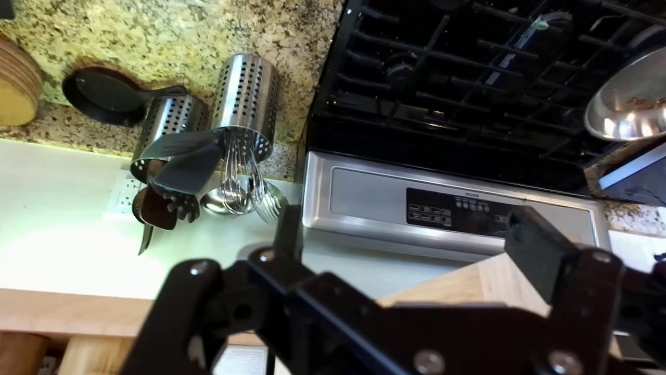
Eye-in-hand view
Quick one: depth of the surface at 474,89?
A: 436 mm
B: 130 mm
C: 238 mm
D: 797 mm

D

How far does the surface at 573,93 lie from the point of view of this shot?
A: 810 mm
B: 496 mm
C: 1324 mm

A

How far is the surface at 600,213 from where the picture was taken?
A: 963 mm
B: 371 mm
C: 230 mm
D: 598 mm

A

